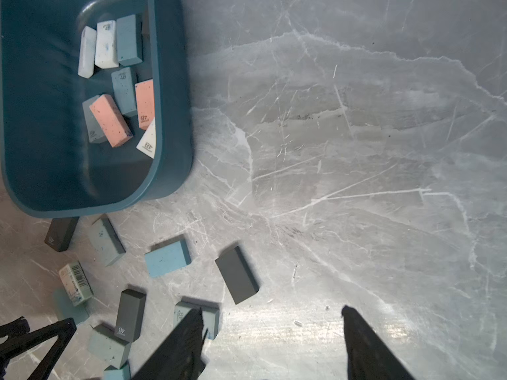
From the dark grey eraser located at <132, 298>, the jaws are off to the right as seen in the photo.
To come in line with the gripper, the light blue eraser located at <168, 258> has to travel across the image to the right.
